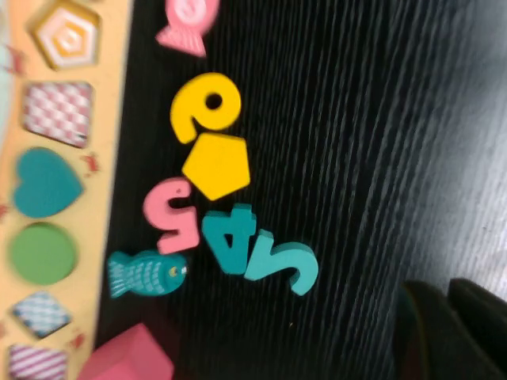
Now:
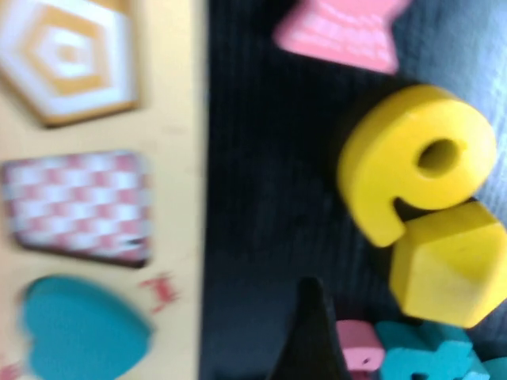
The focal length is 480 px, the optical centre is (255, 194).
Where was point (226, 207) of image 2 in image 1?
[130, 126]
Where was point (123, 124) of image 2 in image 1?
[85, 71]
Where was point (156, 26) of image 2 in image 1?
[105, 31]
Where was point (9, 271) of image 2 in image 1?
[19, 140]
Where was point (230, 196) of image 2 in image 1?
[132, 120]
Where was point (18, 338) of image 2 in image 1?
[14, 182]
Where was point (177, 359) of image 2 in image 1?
[94, 211]
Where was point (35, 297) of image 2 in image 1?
[28, 151]
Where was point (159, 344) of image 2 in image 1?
[86, 199]
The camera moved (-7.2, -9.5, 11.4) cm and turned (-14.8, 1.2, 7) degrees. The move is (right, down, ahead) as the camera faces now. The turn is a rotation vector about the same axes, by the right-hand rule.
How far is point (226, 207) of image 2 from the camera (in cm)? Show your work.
In image 1: (130, 126)
Lens distortion: small
Corrected for the turn = (130, 126) rotated by (14.8, -1.2, -7) degrees = (94, 9)
Shift in y = 9 - 207 = -198 px
Pixels from centre = 9 - 194 = -185 px
Depth = (focal length · move down - pixels from centre · move ahead) / shift = (480 · (-9.5) - (-185) · 11.4) / (-198) = (-4560 - (-2109)) / (-198) = -2451 / (-198) = 12.4 cm
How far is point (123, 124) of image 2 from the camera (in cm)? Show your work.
In image 1: (85, 71)
Lens distortion: small
Corrected for the turn = (85, 71) rotated by (14.8, -1.2, -7) degrees = (32, -49)
Shift in y = -49 - 124 = -173 px
Pixels from centre = -49 - 194 = -243 px
Depth = (focal length · move down - pixels from centre · move ahead) / shift = (480 · (-9.5) - (-243) · 11.4) / (-173) = (-4560 - (-2770.2)) / (-173) = -1789.8 / (-173) = 10.3 cm
